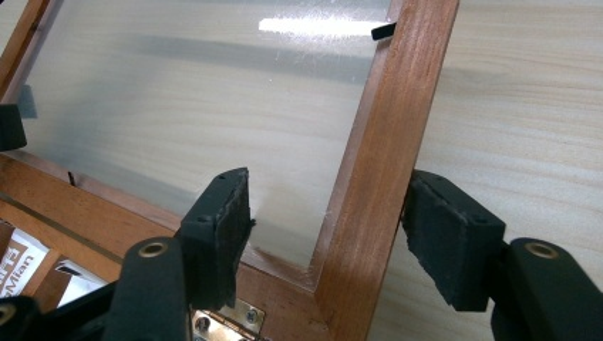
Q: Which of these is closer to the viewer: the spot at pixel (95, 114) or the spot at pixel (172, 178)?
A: the spot at pixel (172, 178)
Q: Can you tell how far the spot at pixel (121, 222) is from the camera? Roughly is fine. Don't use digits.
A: twelve centimetres
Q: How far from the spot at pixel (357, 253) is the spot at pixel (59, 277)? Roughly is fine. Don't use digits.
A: thirteen centimetres
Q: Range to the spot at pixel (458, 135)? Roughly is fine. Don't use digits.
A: sixteen centimetres
